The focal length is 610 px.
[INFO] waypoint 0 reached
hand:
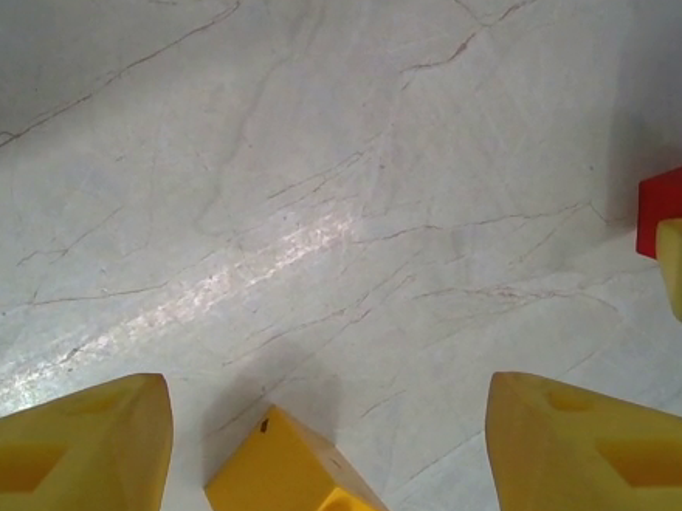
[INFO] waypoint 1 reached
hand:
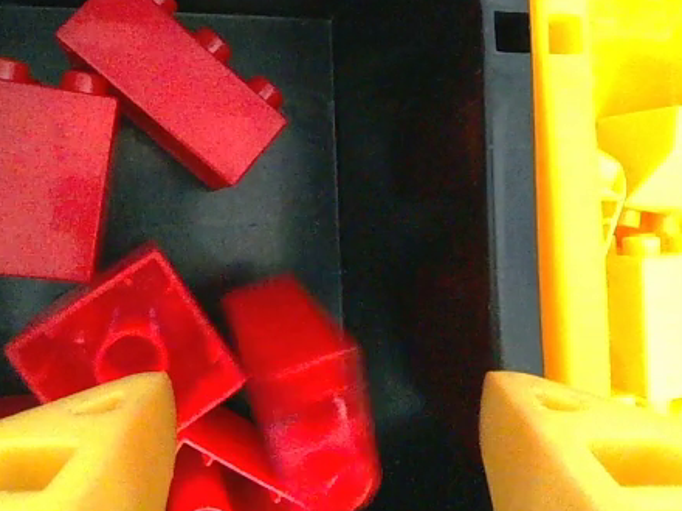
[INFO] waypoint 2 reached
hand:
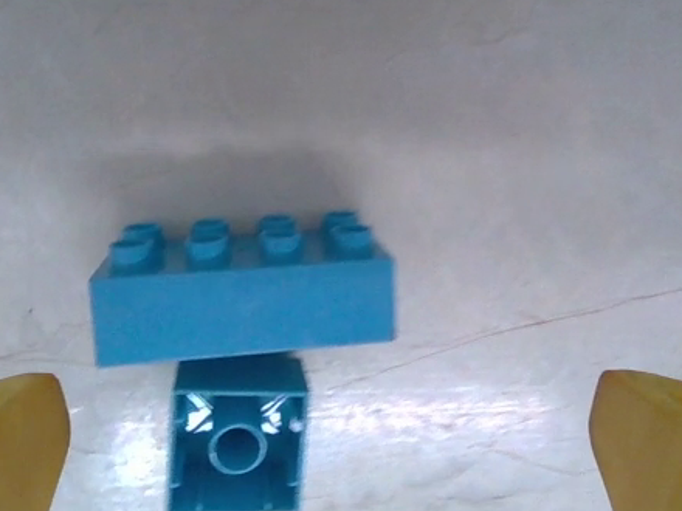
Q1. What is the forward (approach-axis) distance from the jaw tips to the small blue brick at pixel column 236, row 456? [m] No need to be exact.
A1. 0.03 metres or so.

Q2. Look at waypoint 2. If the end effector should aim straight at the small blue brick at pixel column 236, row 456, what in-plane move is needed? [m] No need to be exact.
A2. 0.02 metres left and 0.05 metres down to line up with the small blue brick at pixel column 236, row 456.

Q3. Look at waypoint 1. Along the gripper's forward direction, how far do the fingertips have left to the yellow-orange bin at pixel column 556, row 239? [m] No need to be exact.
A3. 0.02 metres along the approach axis.

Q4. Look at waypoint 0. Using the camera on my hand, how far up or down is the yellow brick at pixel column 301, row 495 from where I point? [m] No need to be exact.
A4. Around 0.07 metres down, I think.

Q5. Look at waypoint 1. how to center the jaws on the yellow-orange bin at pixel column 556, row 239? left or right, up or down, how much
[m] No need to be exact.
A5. You'd go 0.04 metres right and 0.02 metres up.

